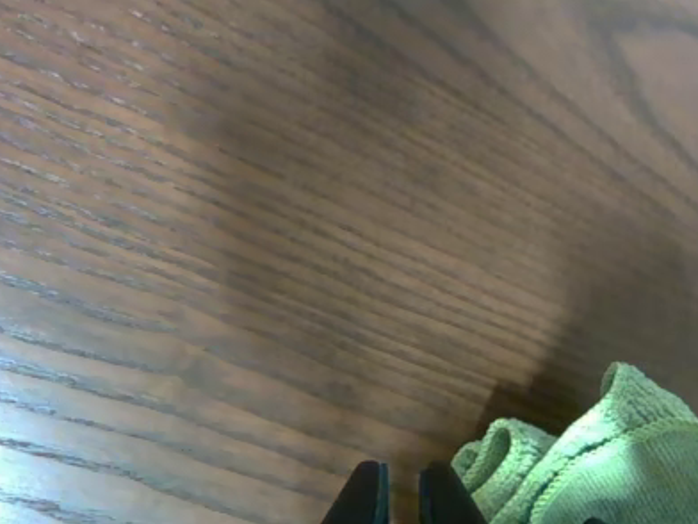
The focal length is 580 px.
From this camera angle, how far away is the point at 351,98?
194 millimetres

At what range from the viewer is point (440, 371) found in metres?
0.211

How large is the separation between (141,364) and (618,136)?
0.202 meters

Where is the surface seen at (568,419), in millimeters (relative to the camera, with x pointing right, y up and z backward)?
(92, -66, -234)

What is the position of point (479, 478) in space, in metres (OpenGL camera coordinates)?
(0.046, -0.077, -0.199)

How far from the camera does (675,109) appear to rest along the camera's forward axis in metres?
0.245

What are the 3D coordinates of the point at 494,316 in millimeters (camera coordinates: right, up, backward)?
(56, -21, -218)

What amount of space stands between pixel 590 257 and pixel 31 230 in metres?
0.199

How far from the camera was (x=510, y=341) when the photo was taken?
221 millimetres

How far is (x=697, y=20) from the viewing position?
0.247m

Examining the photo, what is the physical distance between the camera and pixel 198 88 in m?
0.178

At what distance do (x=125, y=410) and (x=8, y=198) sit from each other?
0.067m

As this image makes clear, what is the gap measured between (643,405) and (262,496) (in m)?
0.131

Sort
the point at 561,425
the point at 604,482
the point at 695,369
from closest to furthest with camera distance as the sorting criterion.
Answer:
the point at 604,482 < the point at 561,425 < the point at 695,369

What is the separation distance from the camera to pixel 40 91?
0.538 ft

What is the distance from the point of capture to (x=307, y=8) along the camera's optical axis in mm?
188

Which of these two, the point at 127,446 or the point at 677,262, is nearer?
the point at 127,446

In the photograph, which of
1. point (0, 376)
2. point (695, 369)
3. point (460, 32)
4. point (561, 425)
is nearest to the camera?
point (0, 376)

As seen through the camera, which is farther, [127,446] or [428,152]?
[428,152]

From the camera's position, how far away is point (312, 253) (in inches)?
7.57

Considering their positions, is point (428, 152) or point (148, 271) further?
point (428, 152)

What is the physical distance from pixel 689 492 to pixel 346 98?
175mm

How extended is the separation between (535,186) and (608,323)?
7.0 centimetres
